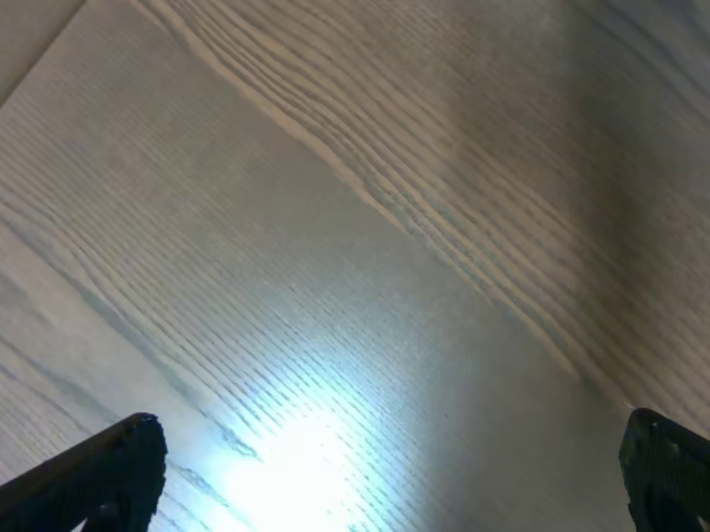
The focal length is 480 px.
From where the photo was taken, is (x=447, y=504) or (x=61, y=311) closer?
(x=447, y=504)

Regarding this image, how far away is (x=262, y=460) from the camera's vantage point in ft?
1.16

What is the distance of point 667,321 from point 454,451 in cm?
17.4

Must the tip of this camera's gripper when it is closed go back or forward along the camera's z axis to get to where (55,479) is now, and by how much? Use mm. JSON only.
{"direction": "back", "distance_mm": 22}

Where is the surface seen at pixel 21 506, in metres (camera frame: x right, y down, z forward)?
(-0.045, 0.032, 0.067)

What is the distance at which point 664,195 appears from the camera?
319mm

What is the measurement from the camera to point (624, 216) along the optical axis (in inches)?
12.69

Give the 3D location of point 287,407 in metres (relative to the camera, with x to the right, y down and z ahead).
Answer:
(-0.048, 0.102, 0.350)

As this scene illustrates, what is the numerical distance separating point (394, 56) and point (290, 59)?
7.5 centimetres

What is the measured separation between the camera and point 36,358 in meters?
0.38

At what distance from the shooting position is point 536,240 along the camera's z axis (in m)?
0.33

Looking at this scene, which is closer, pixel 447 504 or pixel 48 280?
pixel 447 504

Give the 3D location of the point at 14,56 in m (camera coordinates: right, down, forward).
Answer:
(-0.259, -0.160, 0.379)

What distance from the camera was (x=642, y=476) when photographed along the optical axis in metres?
0.08

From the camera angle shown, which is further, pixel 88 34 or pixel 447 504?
pixel 88 34

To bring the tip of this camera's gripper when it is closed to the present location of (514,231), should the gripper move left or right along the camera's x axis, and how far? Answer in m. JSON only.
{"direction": "right", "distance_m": 0.107}

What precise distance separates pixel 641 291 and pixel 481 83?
184 mm

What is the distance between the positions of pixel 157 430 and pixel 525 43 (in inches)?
13.46

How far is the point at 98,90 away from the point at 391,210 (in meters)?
0.24

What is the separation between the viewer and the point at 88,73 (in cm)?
37.2

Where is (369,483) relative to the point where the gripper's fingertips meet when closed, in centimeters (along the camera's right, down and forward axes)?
(0.6, 12.2, 24.8)

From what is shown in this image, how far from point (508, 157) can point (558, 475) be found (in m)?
0.23

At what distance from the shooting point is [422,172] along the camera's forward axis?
1.115ft

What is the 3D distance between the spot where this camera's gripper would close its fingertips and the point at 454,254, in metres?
0.25

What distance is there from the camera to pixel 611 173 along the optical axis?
0.32 meters
